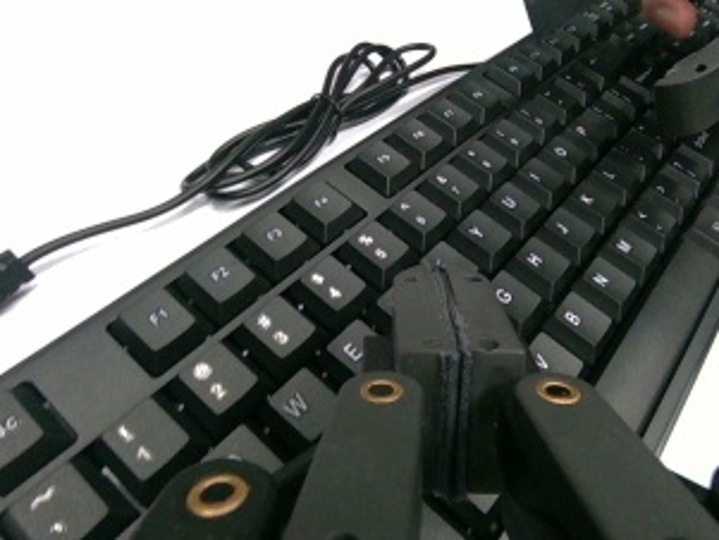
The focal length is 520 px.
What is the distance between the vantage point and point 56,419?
11.5 cm

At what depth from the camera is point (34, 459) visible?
109 millimetres

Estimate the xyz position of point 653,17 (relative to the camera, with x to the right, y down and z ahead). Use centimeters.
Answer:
(12.7, -10.9, 21.6)

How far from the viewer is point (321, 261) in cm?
14.4

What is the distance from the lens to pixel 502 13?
0.28m

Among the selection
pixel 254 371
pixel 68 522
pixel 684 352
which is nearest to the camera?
pixel 68 522

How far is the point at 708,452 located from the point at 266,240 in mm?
141

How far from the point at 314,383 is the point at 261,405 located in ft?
0.04

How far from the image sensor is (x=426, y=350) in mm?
76

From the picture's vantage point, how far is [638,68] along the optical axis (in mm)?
234

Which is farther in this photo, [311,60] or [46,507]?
[311,60]

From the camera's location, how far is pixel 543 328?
14.3 cm

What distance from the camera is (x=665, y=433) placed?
13.1cm

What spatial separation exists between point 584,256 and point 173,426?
5.02 inches

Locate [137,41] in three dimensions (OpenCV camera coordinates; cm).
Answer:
(-9.8, -10.1, 23.6)

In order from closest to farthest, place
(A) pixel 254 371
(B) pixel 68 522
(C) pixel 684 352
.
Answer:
(B) pixel 68 522 < (A) pixel 254 371 < (C) pixel 684 352

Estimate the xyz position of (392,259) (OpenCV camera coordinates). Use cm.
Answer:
(1.0, -0.3, 14.8)

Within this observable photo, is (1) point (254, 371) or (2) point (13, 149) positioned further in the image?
(2) point (13, 149)

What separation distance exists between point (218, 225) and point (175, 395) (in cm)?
6.9

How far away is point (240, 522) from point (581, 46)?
25.6cm

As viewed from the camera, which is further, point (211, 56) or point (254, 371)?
point (211, 56)

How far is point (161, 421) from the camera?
115 mm

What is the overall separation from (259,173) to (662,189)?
145 millimetres
